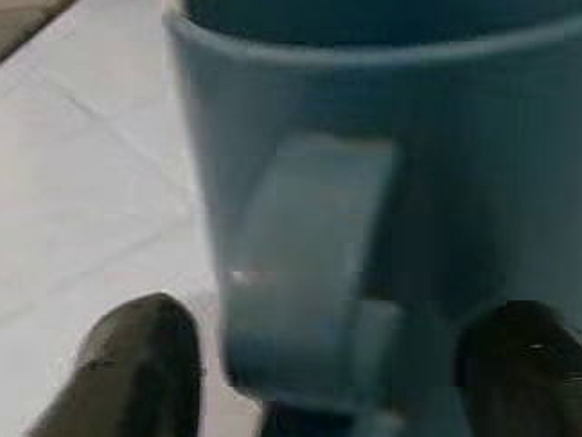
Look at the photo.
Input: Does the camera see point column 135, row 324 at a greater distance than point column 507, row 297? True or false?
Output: False.
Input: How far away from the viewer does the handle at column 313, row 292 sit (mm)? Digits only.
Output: 79
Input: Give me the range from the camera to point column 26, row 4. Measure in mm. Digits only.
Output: 508
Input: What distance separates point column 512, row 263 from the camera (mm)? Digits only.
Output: 104
